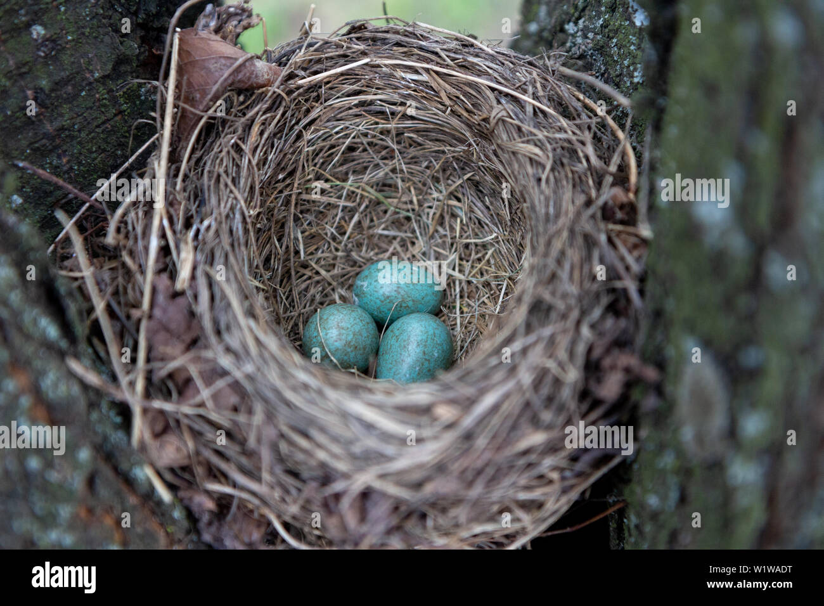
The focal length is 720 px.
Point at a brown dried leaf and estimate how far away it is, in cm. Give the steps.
Position in the image: (213, 75)
Edges: (177, 125), (241, 49)
Size in pixels = sqrt((241 - 177)^2 + (125 - 49)^2) = 99 px
Actual size ≈ 2.9 cm
Depth = focal length * actual size / size in pixels = 720 * 2.9 / 99 = 21.1 cm
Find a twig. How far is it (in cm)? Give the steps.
Position in the image: (155, 244)
Edges: (135, 446), (178, 30)
Size in pixels = sqrt((178 - 135)^2 + (446 - 30)^2) = 418 px
Actual size ≈ 10.9 cm
Depth = focal length * actual size / size in pixels = 720 * 10.9 / 418 = 18.8 cm
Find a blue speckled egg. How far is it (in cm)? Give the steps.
Position in the image: (396, 290)
Edges: (353, 288), (442, 291)
Size in pixels = sqrt((442 - 353)^2 + (291 - 288)^2) = 89 px
Actual size ≈ 3.2 cm
Depth = focal length * actual size / size in pixels = 720 * 3.2 / 89 = 25.9 cm
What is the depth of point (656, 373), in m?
0.161
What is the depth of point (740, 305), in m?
0.138
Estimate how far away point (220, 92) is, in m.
0.216
